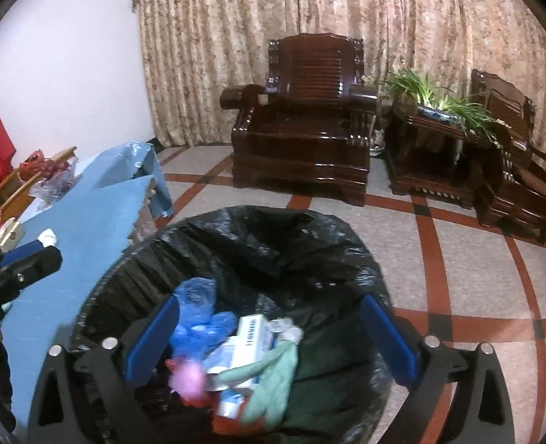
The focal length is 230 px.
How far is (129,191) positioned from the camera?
45.8cm

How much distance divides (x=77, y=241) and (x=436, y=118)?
1.602 m

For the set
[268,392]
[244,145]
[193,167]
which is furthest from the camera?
[193,167]

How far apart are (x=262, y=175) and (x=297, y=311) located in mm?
1116

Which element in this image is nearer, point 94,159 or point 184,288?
point 184,288

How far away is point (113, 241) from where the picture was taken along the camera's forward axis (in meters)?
0.337

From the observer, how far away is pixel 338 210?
3.872 feet

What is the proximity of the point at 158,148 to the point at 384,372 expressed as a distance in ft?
9.321

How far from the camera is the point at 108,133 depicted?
67.72 inches

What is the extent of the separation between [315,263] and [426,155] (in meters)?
1.737

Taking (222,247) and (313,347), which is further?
(222,247)

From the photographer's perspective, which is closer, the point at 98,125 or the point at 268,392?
the point at 268,392

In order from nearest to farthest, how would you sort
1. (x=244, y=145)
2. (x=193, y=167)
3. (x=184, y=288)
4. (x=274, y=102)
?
(x=184, y=288) → (x=244, y=145) → (x=274, y=102) → (x=193, y=167)

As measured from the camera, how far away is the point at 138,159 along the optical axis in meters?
0.929

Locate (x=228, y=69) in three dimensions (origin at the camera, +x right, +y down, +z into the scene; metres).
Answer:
(-0.405, -1.433, 1.742)

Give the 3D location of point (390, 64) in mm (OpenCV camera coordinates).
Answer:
(865, -1162, 1198)

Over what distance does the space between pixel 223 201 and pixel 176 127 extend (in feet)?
5.060

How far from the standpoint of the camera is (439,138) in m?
1.391

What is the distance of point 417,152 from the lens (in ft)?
4.744

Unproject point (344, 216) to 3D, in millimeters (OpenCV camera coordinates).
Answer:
(369, -30, 1133)

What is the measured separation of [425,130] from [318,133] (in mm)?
637

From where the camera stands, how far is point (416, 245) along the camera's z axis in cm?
92.8

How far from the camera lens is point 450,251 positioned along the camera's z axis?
86.6cm
